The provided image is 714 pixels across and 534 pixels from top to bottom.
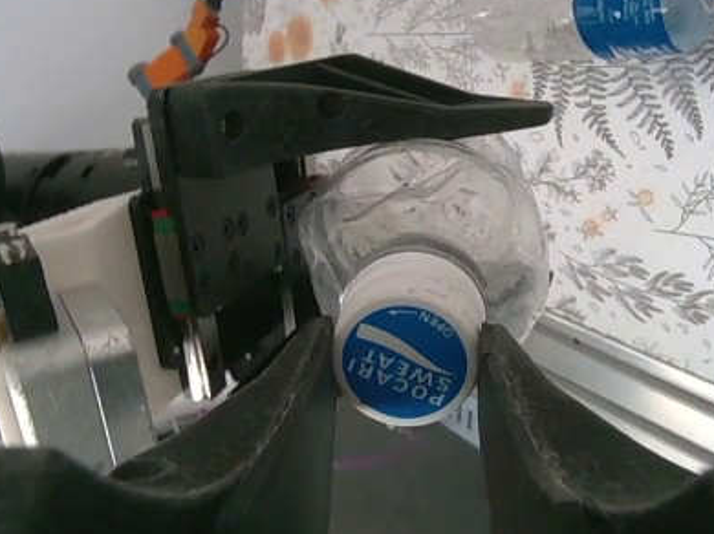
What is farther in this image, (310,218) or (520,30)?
(520,30)

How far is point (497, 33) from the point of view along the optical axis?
1.468 ft

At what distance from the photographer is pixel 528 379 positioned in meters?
0.108

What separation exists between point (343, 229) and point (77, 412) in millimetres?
73

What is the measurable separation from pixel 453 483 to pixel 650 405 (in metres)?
0.214

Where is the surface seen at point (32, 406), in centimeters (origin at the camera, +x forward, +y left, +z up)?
(14.1, 6.1, -2.6)

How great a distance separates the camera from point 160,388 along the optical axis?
0.667ft

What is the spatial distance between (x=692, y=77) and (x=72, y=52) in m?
0.557

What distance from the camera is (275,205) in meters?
0.220

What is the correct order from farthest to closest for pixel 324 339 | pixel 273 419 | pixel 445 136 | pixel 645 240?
pixel 645 240
pixel 445 136
pixel 324 339
pixel 273 419

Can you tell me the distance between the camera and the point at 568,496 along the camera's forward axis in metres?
0.067

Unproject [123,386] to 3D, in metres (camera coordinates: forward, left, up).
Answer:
(0.148, 0.046, -0.024)

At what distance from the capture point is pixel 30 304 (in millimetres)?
143

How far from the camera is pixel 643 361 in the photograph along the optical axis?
0.408 meters

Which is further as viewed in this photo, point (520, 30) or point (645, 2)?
point (520, 30)

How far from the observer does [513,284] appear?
0.589 feet

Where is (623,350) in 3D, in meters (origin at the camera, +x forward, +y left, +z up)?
(0.418, -0.159, -0.050)

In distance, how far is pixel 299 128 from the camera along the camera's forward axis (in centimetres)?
19.5

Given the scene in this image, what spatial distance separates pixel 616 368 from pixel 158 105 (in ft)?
1.106

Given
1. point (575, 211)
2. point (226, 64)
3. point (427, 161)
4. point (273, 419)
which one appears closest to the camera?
point (273, 419)

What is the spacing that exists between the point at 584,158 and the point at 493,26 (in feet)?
0.352

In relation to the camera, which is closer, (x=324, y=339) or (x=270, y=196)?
(x=324, y=339)

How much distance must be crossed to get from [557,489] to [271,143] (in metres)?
0.138
